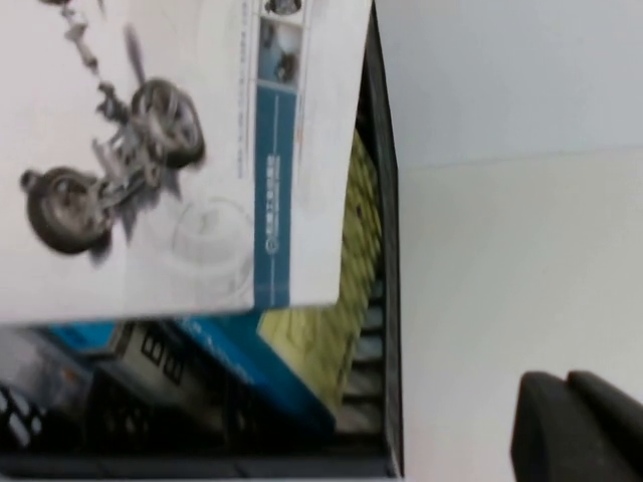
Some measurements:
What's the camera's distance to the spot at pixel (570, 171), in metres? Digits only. 0.491
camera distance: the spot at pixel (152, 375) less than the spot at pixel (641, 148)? Yes
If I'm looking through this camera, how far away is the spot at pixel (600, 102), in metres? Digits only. 0.460
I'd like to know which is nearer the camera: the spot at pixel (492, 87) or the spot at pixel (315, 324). spot at pixel (315, 324)
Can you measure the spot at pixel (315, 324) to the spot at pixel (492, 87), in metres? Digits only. 0.232
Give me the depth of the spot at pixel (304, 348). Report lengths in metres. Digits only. 0.337
